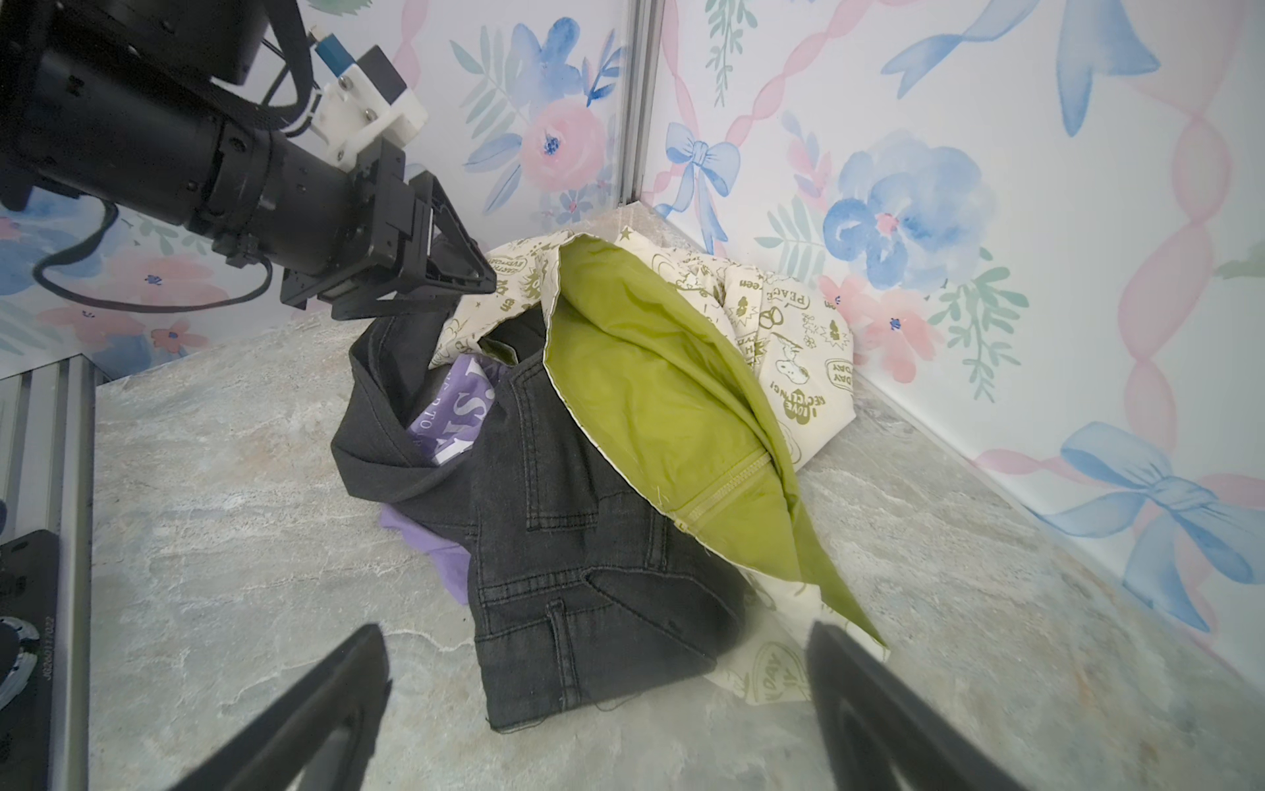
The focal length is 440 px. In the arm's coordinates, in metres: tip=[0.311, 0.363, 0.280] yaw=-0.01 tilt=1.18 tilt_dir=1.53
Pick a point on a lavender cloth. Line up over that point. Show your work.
Lavender cloth: at (452, 410)
Where the gripper would land: (568, 752)
Offset right in the image ≈ -0.110 m
Offset up in the image ≈ 0.222 m
Image right, in the arm's axes = (cos(yaw), sin(yaw)) = (cos(-0.01), sin(-0.01)) = (1.000, -0.010)
Image up, in the arm's axes = (-sin(yaw), cos(yaw)) = (0.010, 1.000)
Move = offset right × image right + offset up × image up = -0.110 × (1.000, -0.010) + 0.222 × (0.010, 1.000) = (-0.108, 0.223) m
Target = tip + move = (0.311, 0.363) + (-0.108, 0.223) = (0.203, 0.586) m
Length of the move = √((-0.108)² + 0.223²) = 0.248 m
Already lined up (within 0.02 m)? 0.248 ≥ 0.02, so no
